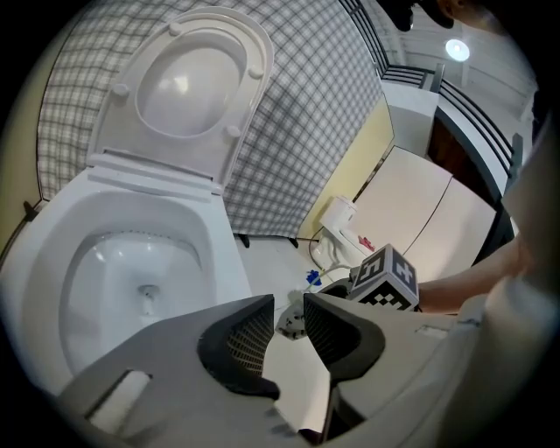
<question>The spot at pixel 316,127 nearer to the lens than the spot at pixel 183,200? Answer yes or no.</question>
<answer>no</answer>
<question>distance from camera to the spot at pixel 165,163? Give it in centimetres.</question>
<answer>24.0 cm</answer>
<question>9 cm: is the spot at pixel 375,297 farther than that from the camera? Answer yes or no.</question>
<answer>yes</answer>
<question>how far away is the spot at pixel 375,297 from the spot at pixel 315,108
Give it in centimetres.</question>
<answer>89.7 cm</answer>
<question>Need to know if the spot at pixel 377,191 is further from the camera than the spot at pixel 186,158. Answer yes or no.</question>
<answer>yes</answer>
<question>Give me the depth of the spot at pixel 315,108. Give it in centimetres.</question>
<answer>60.1 cm</answer>
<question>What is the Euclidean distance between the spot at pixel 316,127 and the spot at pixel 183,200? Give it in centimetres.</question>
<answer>81.6 cm</answer>
